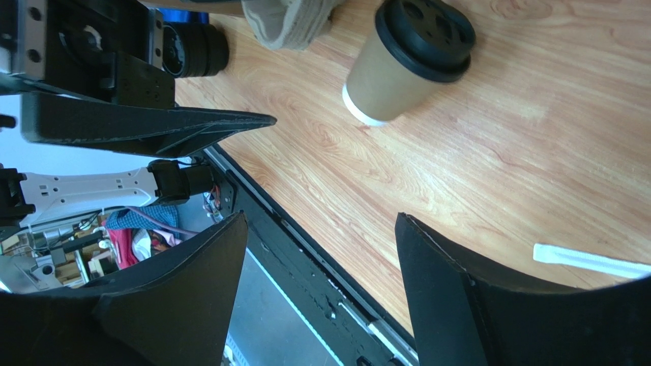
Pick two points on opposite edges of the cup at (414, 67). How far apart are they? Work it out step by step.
Real size ~ 7.4 cm
Edges: (364, 45), (450, 83)
Apparent size = sqrt((450 - 364)**2 + (83 - 45)**2) = 94 px
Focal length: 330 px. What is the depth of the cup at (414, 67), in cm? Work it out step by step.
Depth = focal length * real size / apparent size = 330 * 7.4 / 94 = 26.0 cm
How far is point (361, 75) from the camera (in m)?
0.283
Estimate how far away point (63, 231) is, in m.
0.887
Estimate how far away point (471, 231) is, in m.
0.322
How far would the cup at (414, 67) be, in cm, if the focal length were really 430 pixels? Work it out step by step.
Depth = focal length * real size / apparent size = 430 * 7.4 / 94 = 33.9 cm
